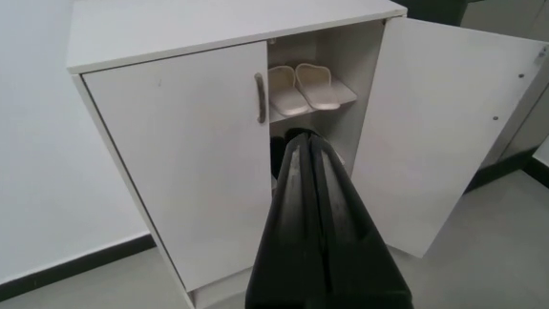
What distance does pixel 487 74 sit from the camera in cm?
47.0

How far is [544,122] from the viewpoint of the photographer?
102.2 centimetres

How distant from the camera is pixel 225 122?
1.570ft

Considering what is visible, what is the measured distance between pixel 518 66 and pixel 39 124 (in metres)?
0.848

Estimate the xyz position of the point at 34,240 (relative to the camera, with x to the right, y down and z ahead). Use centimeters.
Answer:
(-61.1, 22.1, 81.5)

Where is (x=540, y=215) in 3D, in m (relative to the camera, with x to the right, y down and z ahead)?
(0.947, 0.216, 1.078)

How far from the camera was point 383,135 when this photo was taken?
2.066ft

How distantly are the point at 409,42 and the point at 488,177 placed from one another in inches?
35.82

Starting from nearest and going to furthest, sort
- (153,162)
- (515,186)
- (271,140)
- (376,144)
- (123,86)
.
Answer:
(123,86) → (153,162) → (376,144) → (271,140) → (515,186)

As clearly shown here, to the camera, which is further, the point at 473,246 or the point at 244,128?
the point at 473,246

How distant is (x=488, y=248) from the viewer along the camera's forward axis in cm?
99.4

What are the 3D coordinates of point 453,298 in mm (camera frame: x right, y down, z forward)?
(522, 418, 887)

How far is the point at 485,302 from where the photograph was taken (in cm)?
87.6

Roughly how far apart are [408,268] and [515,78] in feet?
2.204

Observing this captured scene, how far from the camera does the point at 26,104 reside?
60.9cm

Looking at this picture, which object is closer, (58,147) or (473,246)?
(58,147)

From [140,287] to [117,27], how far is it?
753 millimetres

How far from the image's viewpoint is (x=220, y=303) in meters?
0.867

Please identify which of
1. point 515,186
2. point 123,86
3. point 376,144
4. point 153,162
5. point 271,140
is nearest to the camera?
point 123,86

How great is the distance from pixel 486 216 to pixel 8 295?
1.498 metres

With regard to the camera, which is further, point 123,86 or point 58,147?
point 58,147

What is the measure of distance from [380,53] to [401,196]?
13.26 inches

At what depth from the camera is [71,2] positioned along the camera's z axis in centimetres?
53.6
